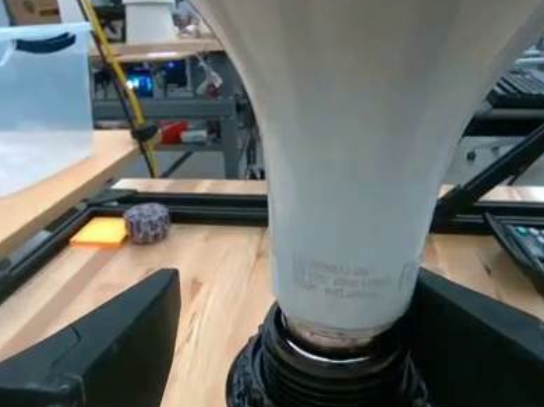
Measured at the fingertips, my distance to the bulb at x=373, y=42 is 6.5 centimetres.
